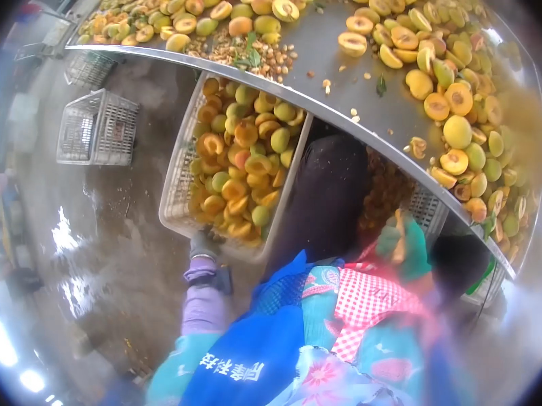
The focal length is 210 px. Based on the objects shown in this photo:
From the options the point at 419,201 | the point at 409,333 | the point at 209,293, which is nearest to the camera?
the point at 409,333

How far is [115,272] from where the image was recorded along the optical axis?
1046 millimetres

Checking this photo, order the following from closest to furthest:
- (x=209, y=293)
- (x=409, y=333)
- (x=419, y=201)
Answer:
(x=409, y=333) → (x=209, y=293) → (x=419, y=201)

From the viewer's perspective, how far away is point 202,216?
68.3cm

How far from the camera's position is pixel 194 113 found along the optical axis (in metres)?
0.555

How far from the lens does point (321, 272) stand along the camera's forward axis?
0.929 feet

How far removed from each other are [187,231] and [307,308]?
467 millimetres

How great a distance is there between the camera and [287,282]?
281mm

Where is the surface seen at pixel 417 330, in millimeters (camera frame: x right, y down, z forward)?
(180, 157, 170)

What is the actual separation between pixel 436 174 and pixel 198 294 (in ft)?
1.801

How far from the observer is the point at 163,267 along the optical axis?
941mm

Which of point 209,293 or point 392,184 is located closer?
point 209,293

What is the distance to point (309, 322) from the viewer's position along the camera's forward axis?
8.10 inches

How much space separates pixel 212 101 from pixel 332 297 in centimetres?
62.1

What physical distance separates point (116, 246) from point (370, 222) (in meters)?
1.379

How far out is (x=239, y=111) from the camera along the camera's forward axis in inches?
21.06

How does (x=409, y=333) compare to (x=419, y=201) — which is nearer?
(x=409, y=333)

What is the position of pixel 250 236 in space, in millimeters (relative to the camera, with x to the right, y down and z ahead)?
(-59, 99, 599)

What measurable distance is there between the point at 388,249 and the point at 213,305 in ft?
1.209

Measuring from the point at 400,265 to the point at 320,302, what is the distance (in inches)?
6.76

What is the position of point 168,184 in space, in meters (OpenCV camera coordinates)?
(-0.309, -0.056, 0.572)

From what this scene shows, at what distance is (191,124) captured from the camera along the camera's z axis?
56.4 cm
